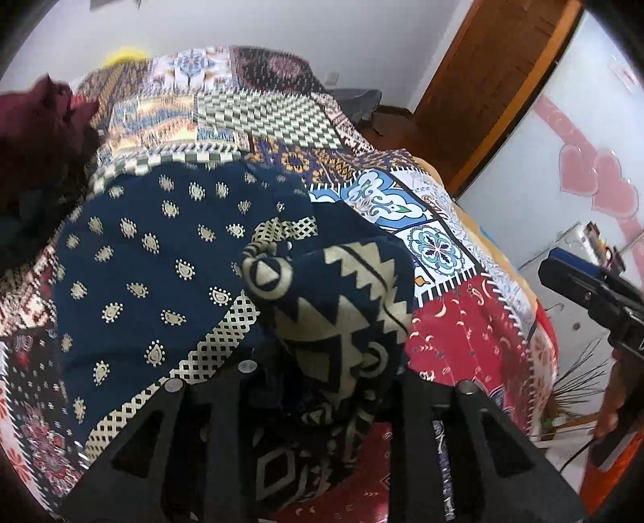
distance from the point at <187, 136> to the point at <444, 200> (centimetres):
36
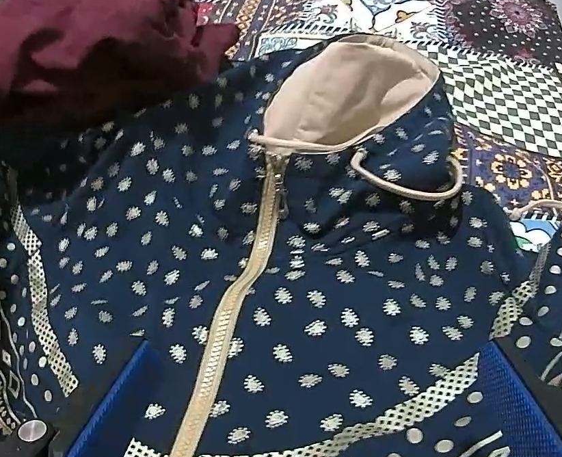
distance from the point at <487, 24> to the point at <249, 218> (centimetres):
51
